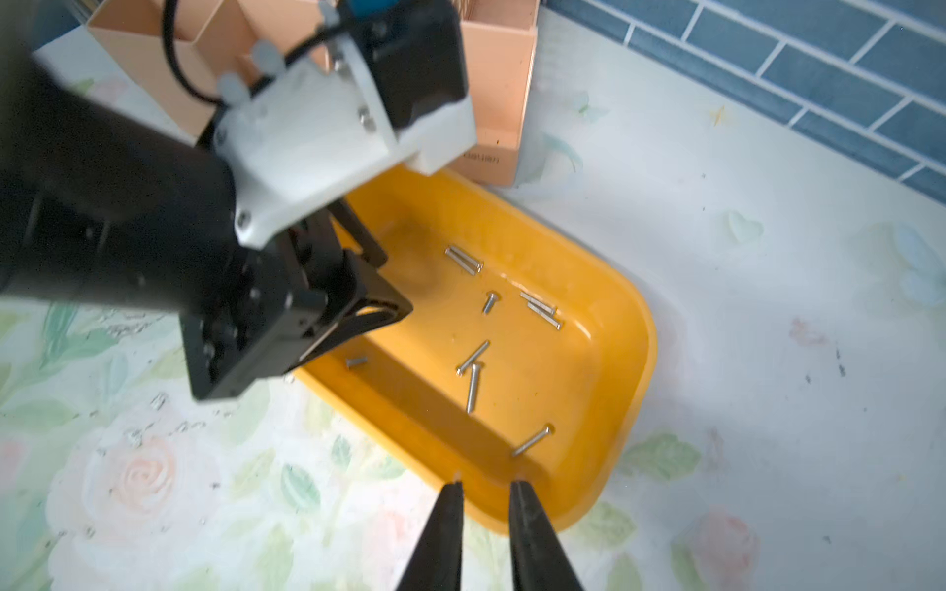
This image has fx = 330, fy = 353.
Question: how far to strafe and how far to raise or lower to aim at the storage box at (500, 33)
In m, please.
Answer: 0.016 m right, 0.150 m up

